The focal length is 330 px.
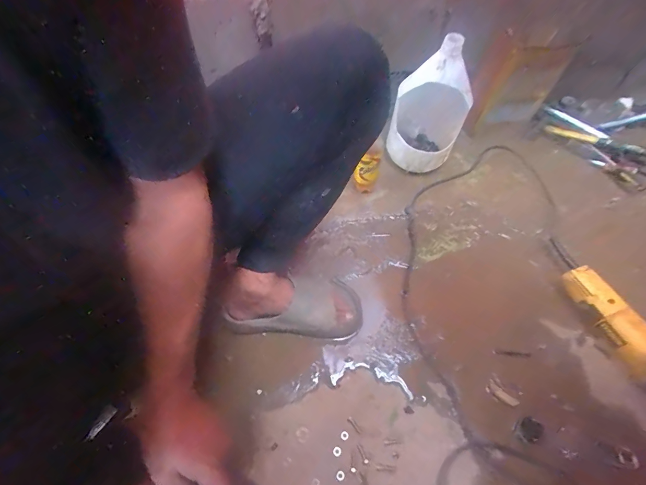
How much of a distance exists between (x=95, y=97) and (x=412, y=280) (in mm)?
593

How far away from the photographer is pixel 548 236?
0.727m

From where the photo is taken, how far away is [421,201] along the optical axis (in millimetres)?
791

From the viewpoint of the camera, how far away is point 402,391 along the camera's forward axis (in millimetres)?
572

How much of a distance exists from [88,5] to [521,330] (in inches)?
29.23

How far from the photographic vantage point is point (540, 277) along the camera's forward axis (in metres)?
0.657

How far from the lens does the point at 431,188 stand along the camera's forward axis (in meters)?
0.817

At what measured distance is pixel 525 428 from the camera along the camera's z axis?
530 mm

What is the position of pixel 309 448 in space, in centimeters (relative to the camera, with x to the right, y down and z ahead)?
(-2.1, 33.0, 52.7)

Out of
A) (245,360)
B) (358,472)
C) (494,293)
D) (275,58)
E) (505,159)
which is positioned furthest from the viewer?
(505,159)

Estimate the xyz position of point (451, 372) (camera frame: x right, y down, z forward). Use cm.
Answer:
(22.8, 23.2, 58.5)

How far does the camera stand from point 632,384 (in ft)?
1.827

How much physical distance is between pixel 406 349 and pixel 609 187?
25.07 inches

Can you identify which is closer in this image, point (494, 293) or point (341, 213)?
point (494, 293)

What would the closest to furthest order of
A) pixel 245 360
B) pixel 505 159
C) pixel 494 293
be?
pixel 245 360, pixel 494 293, pixel 505 159

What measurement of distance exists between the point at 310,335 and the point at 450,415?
27.0 cm

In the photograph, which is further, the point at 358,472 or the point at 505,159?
the point at 505,159

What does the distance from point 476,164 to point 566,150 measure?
0.737 feet

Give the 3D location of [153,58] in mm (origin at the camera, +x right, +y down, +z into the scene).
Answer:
(-130, -141, 254)

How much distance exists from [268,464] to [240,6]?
840mm

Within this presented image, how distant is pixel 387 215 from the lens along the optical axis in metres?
0.771

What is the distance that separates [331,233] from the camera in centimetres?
74.8
